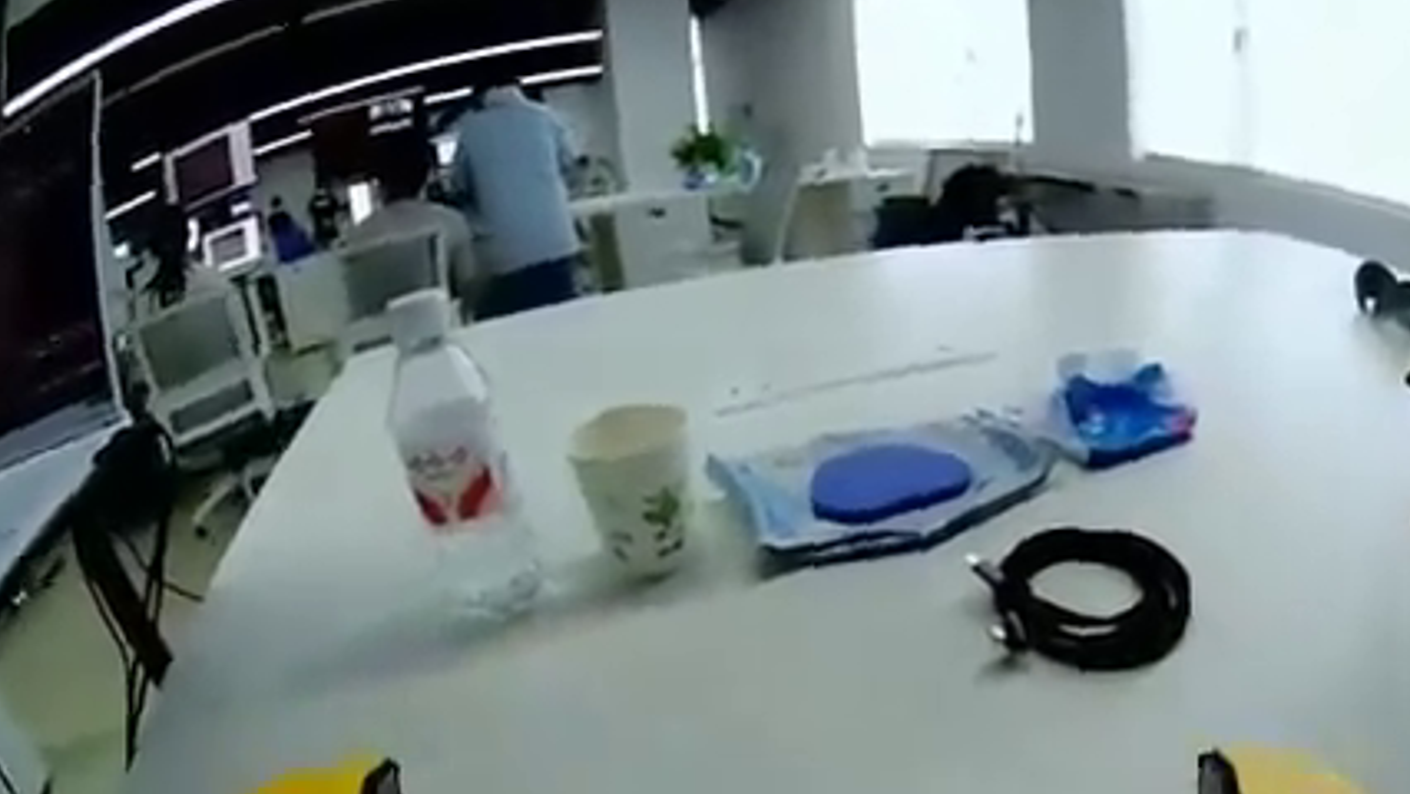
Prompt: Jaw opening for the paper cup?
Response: 2.2 in

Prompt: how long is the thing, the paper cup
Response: 3.8 in

